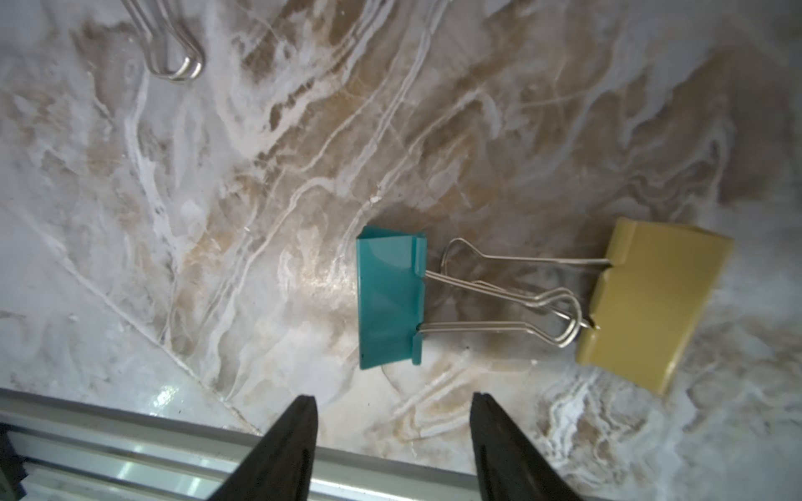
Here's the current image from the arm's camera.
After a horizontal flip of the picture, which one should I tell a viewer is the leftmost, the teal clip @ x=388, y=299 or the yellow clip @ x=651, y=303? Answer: the yellow clip
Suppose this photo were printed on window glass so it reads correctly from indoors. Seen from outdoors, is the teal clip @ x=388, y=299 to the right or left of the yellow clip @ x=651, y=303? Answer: right
